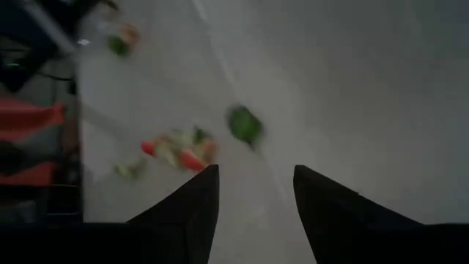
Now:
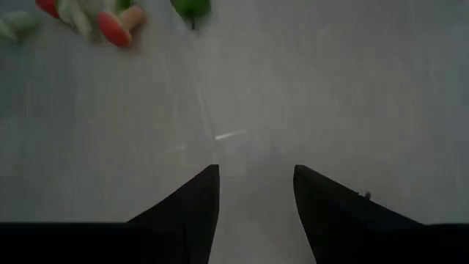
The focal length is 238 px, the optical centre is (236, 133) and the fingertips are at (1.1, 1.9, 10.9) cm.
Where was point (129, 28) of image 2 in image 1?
[202, 155]
